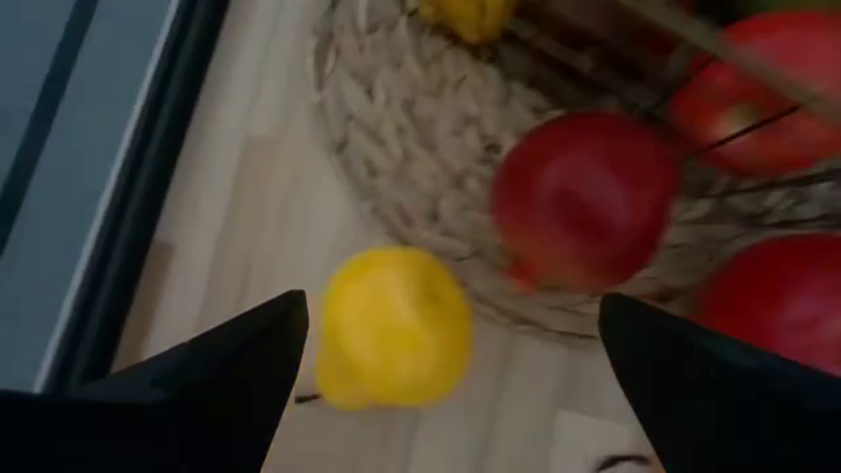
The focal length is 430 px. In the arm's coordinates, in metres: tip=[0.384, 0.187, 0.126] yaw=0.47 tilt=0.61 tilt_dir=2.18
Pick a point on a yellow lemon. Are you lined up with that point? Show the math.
Yellow lemon: pixel (393, 327)
Spot straight below the gripper: (464, 330)
Error right in the image ~ -0.029 m
Error up in the image ~ 0.000 m
Image right, in the arm's axes = (cos(yaw), sin(yaw)) = (cos(0.47), sin(0.47)) = (0.892, 0.453)
Image up, in the arm's axes = (-sin(yaw), cos(yaw)) = (-0.453, 0.892)
Move = error right * image right + error up * image up = -0.029 * (0.892, 0.453) + 0.000 * (-0.453, 0.892) = (-0.026, -0.013) m
Goal = tip + move = (0.384, 0.187) + (-0.026, -0.013) = (0.358, 0.174) m
Distance to move = sqrt((-0.026)**2 + (-0.013)**2) = 0.029 m
Lined up (within 0.02 m)? 0.029 >= 0.02, so no
